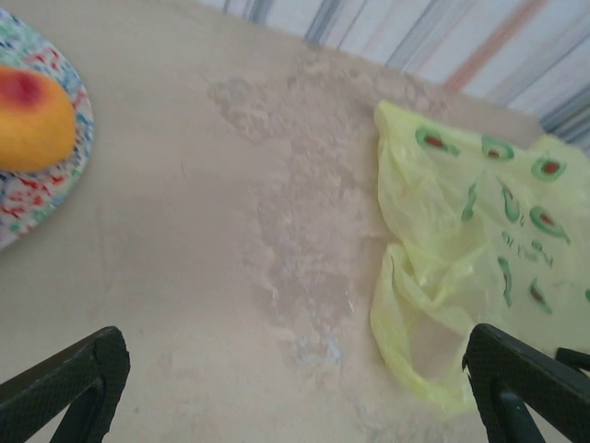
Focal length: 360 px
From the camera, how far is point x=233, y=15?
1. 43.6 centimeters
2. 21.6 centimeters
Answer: 1
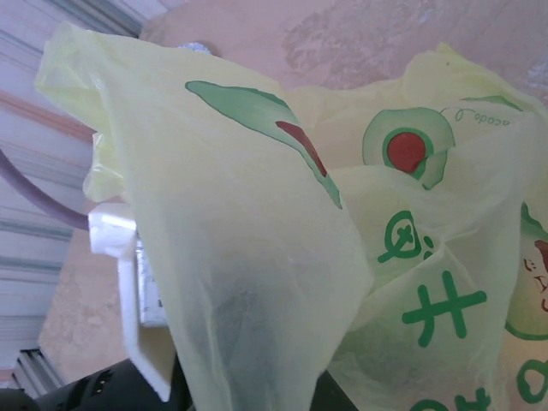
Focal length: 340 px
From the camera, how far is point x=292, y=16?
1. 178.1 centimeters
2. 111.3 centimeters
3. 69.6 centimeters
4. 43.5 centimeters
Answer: 4
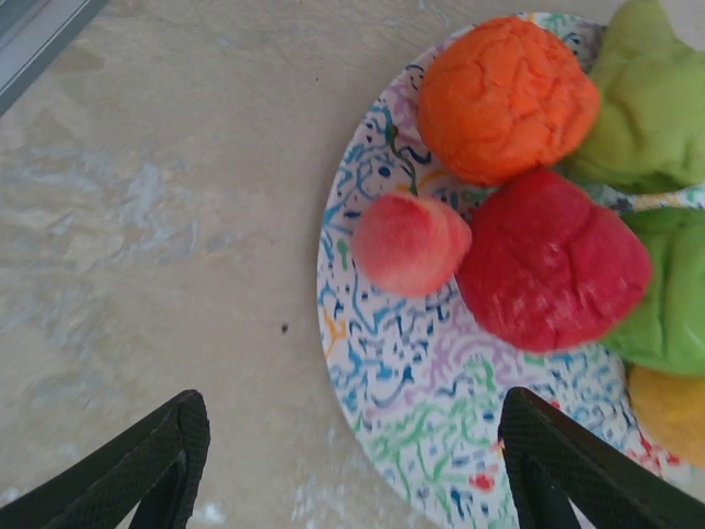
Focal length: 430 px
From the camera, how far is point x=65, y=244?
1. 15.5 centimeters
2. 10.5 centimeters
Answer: 1
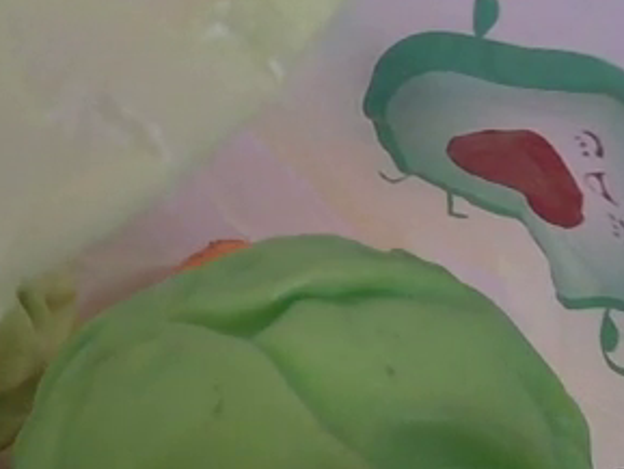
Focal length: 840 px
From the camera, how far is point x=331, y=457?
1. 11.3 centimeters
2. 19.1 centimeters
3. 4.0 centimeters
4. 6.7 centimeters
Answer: 4
